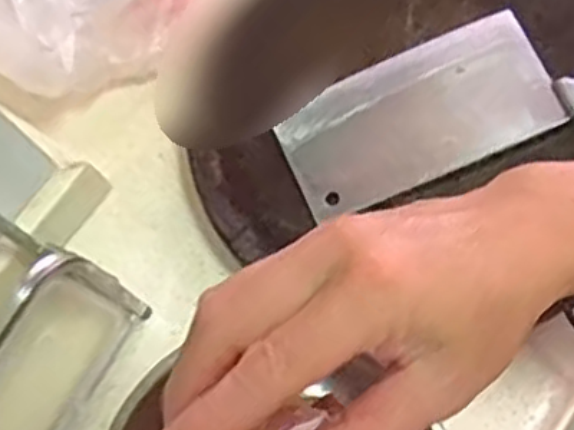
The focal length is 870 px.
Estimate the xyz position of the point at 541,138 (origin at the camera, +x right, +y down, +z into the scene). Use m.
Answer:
(0.192, -0.058, 0.635)

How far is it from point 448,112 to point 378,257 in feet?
1.319

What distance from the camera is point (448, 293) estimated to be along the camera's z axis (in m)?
0.278

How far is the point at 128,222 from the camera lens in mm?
729

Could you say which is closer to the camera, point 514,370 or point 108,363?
point 514,370

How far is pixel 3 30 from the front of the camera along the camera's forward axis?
24.49 inches

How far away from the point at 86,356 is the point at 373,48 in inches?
13.04

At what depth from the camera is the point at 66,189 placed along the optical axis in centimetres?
69.3

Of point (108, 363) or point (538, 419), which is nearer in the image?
point (538, 419)

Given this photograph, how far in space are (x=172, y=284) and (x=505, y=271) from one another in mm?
449

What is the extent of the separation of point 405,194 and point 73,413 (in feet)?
0.967

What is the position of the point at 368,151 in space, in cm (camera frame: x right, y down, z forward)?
(6.3, -4.9, 66.2)

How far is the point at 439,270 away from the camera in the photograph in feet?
0.910

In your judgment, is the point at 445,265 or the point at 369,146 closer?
the point at 445,265

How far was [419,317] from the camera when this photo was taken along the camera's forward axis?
27.3cm

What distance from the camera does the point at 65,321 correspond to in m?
0.687

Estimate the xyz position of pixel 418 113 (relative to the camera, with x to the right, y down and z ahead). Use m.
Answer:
(0.101, -0.077, 0.657)

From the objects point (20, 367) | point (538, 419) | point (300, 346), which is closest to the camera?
point (300, 346)

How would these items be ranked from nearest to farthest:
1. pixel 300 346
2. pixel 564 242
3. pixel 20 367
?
1. pixel 300 346
2. pixel 564 242
3. pixel 20 367

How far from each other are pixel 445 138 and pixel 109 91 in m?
0.298

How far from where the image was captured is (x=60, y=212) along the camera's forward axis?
0.689m

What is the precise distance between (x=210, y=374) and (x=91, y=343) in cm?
42.6

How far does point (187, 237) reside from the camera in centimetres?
71.9
